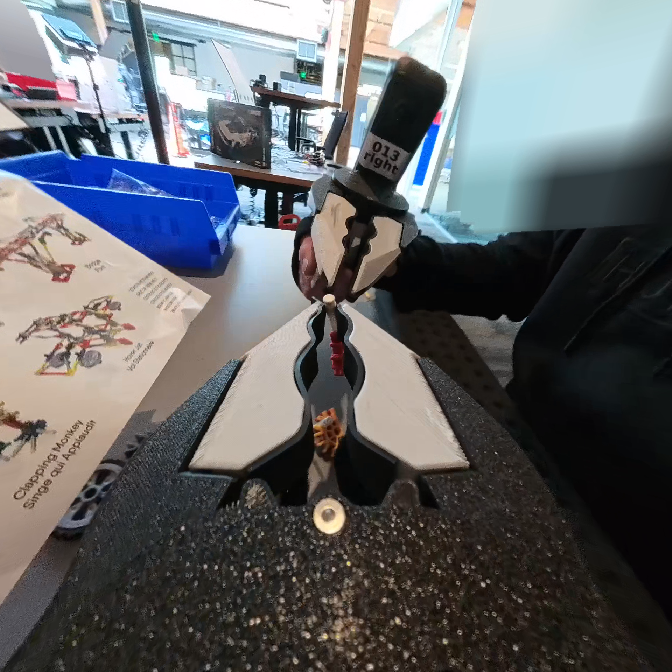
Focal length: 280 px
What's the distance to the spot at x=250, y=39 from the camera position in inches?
170.4
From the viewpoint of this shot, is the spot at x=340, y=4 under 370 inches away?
yes
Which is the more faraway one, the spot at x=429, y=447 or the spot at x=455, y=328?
spot at x=455, y=328
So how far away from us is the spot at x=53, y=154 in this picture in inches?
18.2
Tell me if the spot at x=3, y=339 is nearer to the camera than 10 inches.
yes
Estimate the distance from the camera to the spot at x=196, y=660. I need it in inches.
1.5
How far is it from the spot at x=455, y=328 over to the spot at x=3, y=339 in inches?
15.1
